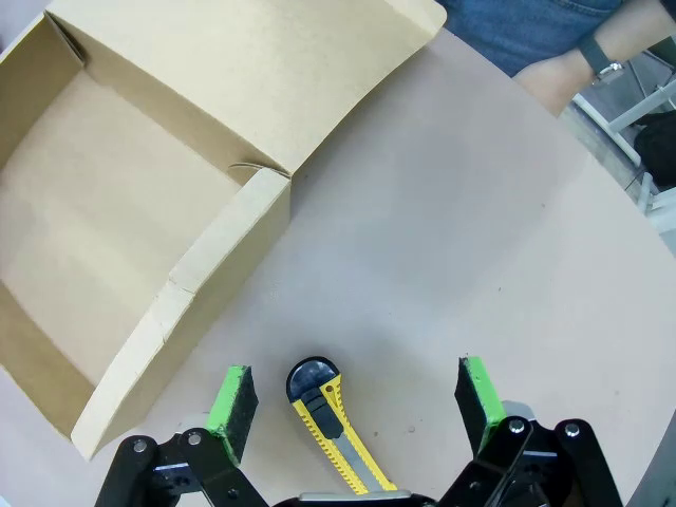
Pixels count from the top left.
**Question:** At what distance from the camera does the spot at pixel (564, 89) appear? Roughly is fine. Don't use digits.
**Answer:** Three hundred seventy-seven millimetres.

**Question:** Measure how far the spot at pixel (564, 89) and the spot at pixel (625, 474) are from each other. Roughly is fine. Don't use digits.
**Answer:** Four hundred forty-two millimetres.

**Question:** Give me the depth of the spot at pixel (326, 100). Roughly is fine. Don't use digits.
**Answer:** One hundred ninety millimetres.

**Question:** Is the spot at pixel (360, 261) nearer than 500 millimetres to the camera or not?
**Answer:** Yes.

**Question:** How much further from the camera does the spot at pixel (625, 474) appear to be than the spot at pixel (36, 407)? Roughly is fine. Don't use digits.
**Answer:** One hundred twenty millimetres.

